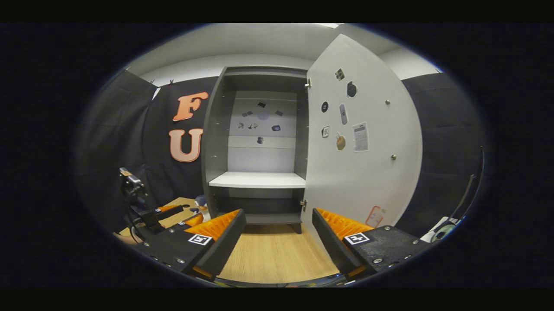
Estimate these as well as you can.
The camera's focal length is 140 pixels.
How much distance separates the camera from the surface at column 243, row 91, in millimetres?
About 637 mm from the camera.
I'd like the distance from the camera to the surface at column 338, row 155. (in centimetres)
Depth: 25.9 cm.
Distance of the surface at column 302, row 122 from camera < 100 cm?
yes
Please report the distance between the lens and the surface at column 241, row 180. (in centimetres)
It's roughly 45.5 cm from the lens.
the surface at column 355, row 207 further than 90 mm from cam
yes
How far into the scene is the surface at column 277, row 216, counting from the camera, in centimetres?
I'd estimate 52.1 cm.
